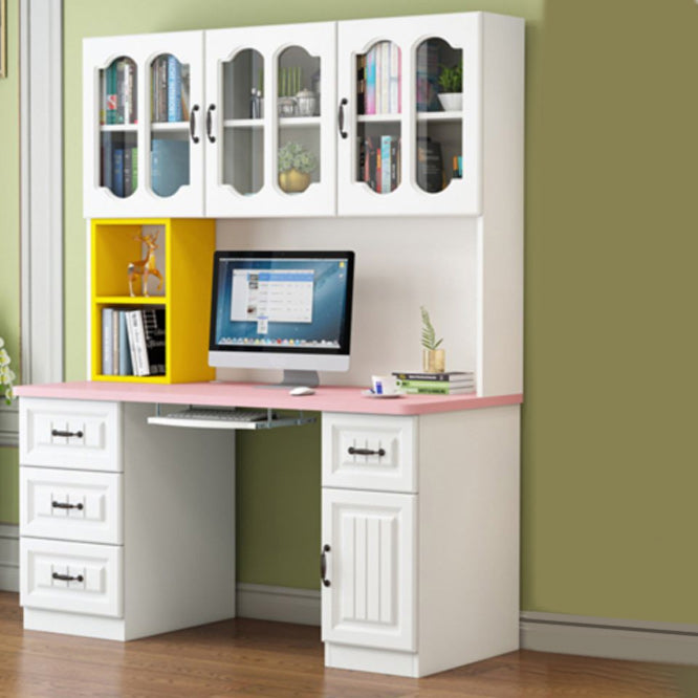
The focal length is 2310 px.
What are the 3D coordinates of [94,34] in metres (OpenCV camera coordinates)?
(-0.90, -1.11, 8.17)

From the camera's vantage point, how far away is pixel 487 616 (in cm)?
689

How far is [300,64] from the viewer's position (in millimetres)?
7098

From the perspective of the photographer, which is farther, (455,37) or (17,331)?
(17,331)

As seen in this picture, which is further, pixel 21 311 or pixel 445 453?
pixel 21 311

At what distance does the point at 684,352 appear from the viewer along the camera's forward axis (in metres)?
6.77

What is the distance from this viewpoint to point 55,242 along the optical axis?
834 cm

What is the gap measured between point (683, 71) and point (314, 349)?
1.45 meters

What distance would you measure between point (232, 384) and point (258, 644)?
920 mm

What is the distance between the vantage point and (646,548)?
689 centimetres

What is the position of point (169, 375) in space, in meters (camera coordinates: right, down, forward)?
(-0.59, 0.09, 7.55)

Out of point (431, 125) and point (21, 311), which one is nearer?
point (431, 125)

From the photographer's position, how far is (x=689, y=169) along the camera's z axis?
22.1 ft

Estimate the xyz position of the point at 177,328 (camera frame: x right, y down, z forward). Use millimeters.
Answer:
(-561, -67, 7583)

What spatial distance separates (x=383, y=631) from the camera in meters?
6.52

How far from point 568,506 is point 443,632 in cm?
68

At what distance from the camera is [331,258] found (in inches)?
284

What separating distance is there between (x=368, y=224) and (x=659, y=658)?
1.67 metres

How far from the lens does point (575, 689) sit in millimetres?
6367

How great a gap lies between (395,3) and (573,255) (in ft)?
3.32

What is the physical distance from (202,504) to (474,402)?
130 cm
